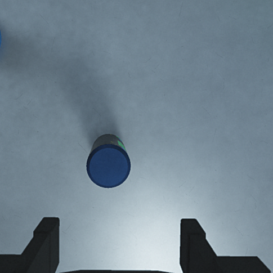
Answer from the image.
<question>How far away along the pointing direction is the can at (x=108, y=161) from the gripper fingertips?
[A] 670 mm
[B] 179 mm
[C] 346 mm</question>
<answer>B</answer>
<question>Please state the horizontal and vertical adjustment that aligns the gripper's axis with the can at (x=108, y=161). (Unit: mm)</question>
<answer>Left 15 mm; up 7 mm</answer>
